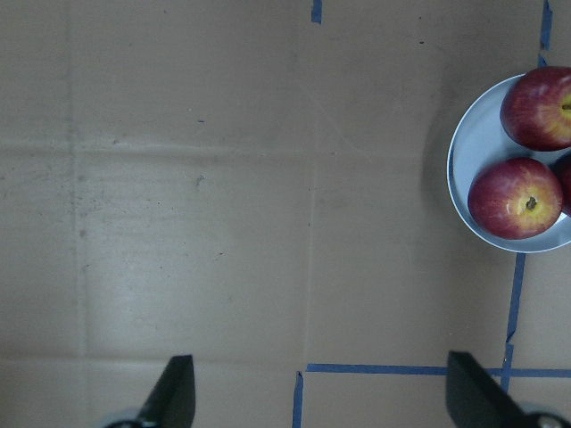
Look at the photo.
1. Tell me the distance between the camera and the surface at x=552, y=406.
0.479 m.
2. What is the Euclidean distance between the surface at x=210, y=326 and the surface at x=254, y=336?
0.051 m.
3. For the surface at x=128, y=324 and the surface at x=500, y=410, how much farther from the camera is the first?
0.346 m.
